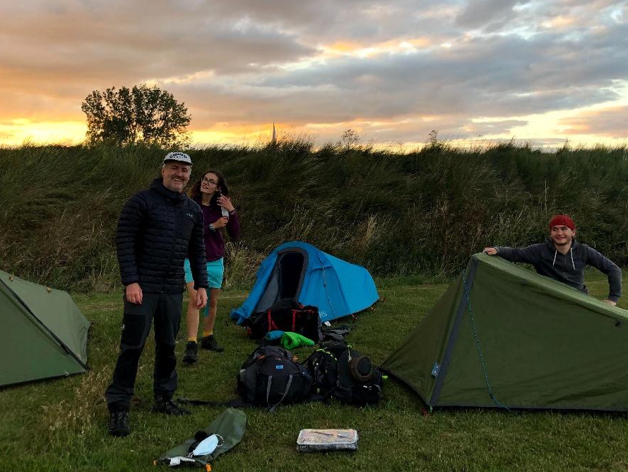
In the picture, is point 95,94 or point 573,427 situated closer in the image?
point 573,427

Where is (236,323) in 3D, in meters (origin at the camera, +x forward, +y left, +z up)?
(7.59, 1.15, -1.30)

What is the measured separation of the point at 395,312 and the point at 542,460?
5.01m

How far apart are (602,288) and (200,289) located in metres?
9.41

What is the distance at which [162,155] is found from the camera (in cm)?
1635

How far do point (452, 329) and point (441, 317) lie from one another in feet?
0.88

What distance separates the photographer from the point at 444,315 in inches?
188

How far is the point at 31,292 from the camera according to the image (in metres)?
5.59

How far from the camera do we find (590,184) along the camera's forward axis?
17.7 metres

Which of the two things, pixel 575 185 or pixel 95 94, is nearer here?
pixel 575 185

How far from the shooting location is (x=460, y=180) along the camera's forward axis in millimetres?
16062

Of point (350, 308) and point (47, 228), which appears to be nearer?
point (350, 308)

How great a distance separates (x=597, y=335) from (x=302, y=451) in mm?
2632

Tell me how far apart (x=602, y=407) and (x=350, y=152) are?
13728 mm

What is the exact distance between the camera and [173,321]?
4121 mm

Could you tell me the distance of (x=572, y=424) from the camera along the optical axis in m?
4.06

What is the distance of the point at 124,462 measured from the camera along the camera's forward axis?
3.44m

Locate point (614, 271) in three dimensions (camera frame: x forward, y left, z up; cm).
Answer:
(501, -289, -34)

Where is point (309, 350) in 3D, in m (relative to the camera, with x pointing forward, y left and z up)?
(6.32, 0.05, -1.40)

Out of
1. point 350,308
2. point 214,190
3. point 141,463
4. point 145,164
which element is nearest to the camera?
point 141,463

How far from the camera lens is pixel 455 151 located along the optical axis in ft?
58.3

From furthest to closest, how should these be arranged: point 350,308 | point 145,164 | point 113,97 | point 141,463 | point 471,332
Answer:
point 113,97
point 145,164
point 350,308
point 471,332
point 141,463

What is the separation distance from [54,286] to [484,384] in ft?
31.9
